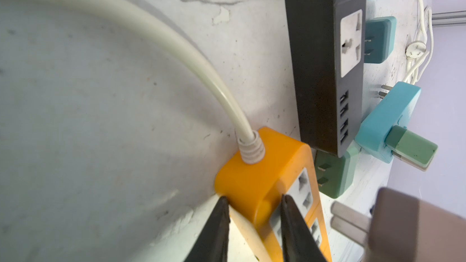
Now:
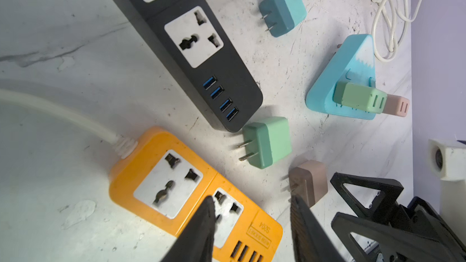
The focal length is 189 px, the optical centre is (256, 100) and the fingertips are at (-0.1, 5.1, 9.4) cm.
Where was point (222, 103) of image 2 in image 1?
[343, 123]
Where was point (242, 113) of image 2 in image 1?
[347, 138]
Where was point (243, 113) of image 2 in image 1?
[348, 138]
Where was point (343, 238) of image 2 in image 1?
out of view
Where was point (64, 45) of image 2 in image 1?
out of view
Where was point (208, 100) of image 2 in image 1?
[338, 117]
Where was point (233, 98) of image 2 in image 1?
[349, 120]
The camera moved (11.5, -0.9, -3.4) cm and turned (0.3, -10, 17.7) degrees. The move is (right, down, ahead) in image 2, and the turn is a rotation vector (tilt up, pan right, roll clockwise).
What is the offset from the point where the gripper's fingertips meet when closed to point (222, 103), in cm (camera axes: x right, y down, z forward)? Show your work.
Same point in image 1: (343, 123)
Lens distortion: small
Without the rotation = (343, 123) rotated by (-0.3, 10, -17.7) degrees = (390, 91)
Parallax in x = 390 - 222 = 168 px
Pixels from centre = 390 - 256 = 134 px
Depth = (focal length · move right - pixels from centre · move ahead) / parallax = (189 · 11.5 - 134 · (-3.4)) / 168 = (2173.5 - (-455.6)) / 168 = 2629.1 / 168 = 15.6 cm
Right of the camera = (x - centre x) · depth / focal length = (222 - 256) · 15.6 / 189 = -2.8 cm
Down from the camera = (y - centre y) · depth / focal length = (103 - 100) · 15.6 / 189 = 0.2 cm
From the fingertips = (right, down, depth) - fingertips = (-2.8, 0.2, 15.6) - (-0.1, 5.1, 9.4) = (-2.7, -4.9, 6.2) cm
Between the fingers? no
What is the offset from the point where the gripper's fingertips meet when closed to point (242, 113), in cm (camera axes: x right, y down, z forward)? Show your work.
Same point in image 1: (347, 138)
Lens distortion: small
Without the rotation = (347, 138) rotated by (-0.3, 10, -17.7) degrees = (400, 105)
Parallax in x = 400 - 242 = 158 px
Pixels from centre = 400 - 256 = 144 px
Depth = (focal length · move right - pixels from centre · move ahead) / parallax = (189 · 11.5 - 144 · (-3.4)) / 158 = (2173.5 - (-489.6)) / 158 = 2663.1 / 158 = 16.9 cm
Right of the camera = (x - centre x) · depth / focal length = (242 - 256) · 16.9 / 189 = -1.3 cm
Down from the camera = (y - centre y) · depth / focal length = (113 - 100) · 16.9 / 189 = 1.2 cm
From the fingertips = (right, down, depth) - fingertips = (-1.3, 1.2, 16.9) - (-0.1, 5.1, 9.4) = (-1.2, -3.9, 7.5) cm
Between the fingers? no
